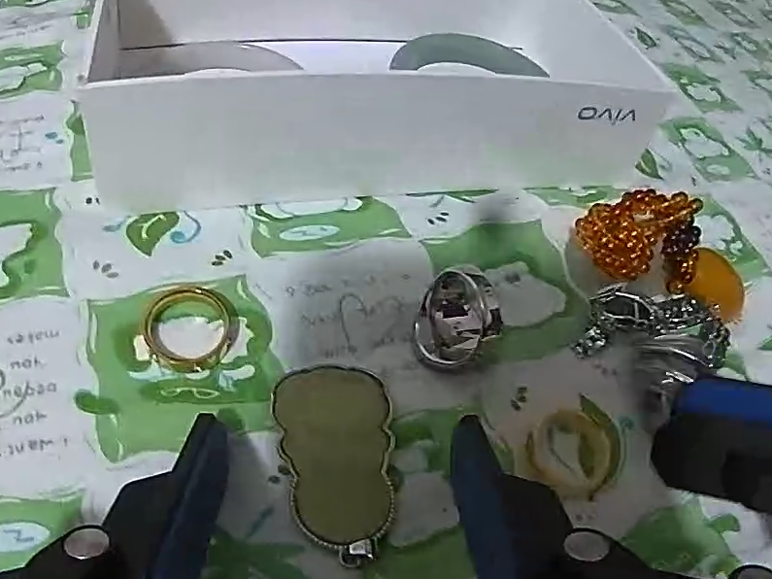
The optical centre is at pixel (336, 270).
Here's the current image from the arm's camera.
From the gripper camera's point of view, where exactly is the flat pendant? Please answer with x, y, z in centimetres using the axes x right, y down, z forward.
(-0.1, 3.9, 12.6)
